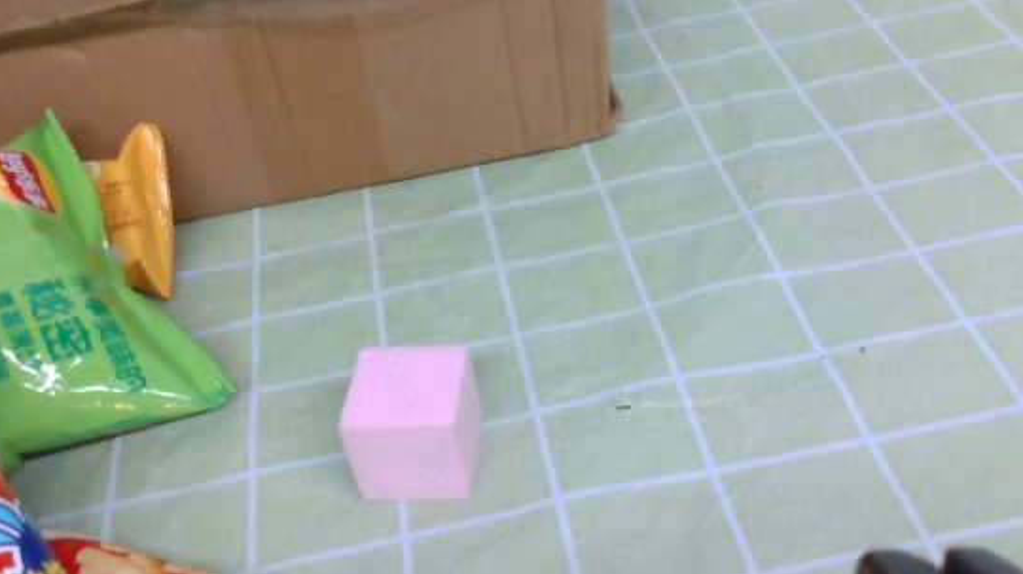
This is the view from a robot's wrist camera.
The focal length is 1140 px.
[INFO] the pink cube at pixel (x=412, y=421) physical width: 4.7 cm
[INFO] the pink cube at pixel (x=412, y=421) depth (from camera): 35.2 cm
